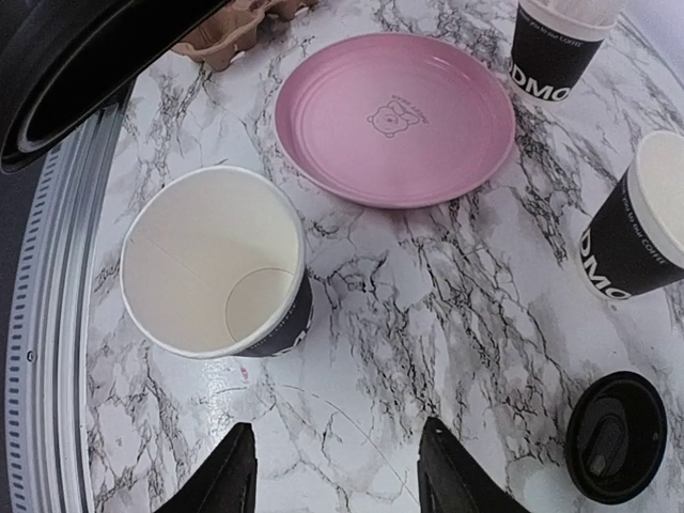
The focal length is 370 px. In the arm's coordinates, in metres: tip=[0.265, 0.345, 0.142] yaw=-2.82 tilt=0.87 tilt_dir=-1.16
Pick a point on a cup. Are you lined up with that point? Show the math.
Cup: pixel (215, 282)
Spot straight below the gripper: (357, 420)
Error right in the image ≈ -0.089 m
Error up in the image ≈ 0.087 m
Image right, in the arm's axes = (cos(yaw), sin(yaw)) = (cos(-2.82), sin(-2.82)) = (-0.949, -0.316)
Image up, in the arm's axes = (-sin(yaw), cos(yaw)) = (0.316, -0.949)
Move = error right * image right + error up * image up = -0.089 * (-0.949, -0.316) + 0.087 * (0.316, -0.949) = (0.112, -0.054) m
Target = tip + move = (0.265, 0.345) + (0.112, -0.054) = (0.377, 0.291) m
Length of the move = sqrt(0.112^2 + (-0.054)^2) = 0.124 m
Lined up (within 0.02 m)? 0.124 >= 0.02, so no
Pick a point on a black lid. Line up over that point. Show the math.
Black lid: pixel (616, 438)
Spot straight below the gripper: (357, 420)
Error right in the image ≈ 0.179 m
Error up in the image ≈ -0.036 m
Image right, in the arm's axes = (cos(yaw), sin(yaw)) = (cos(-2.82), sin(-2.82)) = (-0.949, -0.316)
Image up, in the arm's axes = (-sin(yaw), cos(yaw)) = (0.316, -0.949)
Move = error right * image right + error up * image up = 0.179 * (-0.949, -0.316) + (-0.036) * (0.316, -0.949) = (-0.181, -0.022) m
Target = tip + move = (0.265, 0.345) + (-0.181, -0.022) = (0.084, 0.323) m
Length of the move = sqrt((-0.181)^2 + (-0.022)^2) = 0.182 m
Lined up already (within 0.02 m)? 0.182 >= 0.02, so no
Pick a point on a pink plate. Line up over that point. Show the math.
Pink plate: pixel (392, 120)
Spot straight below the gripper: (357, 420)
Error right in the image ≈ 0.038 m
Error up in the image ≈ 0.232 m
Image right, in the arm's axes = (cos(yaw), sin(yaw)) = (cos(-2.82), sin(-2.82)) = (-0.949, -0.316)
Image up, in the arm's axes = (-sin(yaw), cos(yaw)) = (0.316, -0.949)
Move = error right * image right + error up * image up = 0.038 * (-0.949, -0.316) + 0.232 * (0.316, -0.949) = (0.037, -0.232) m
Target = tip + move = (0.265, 0.345) + (0.037, -0.232) = (0.302, 0.113) m
Length of the move = sqrt(0.037^2 + (-0.232)^2) = 0.235 m
Lined up already (within 0.02 m)? 0.235 >= 0.02, so no
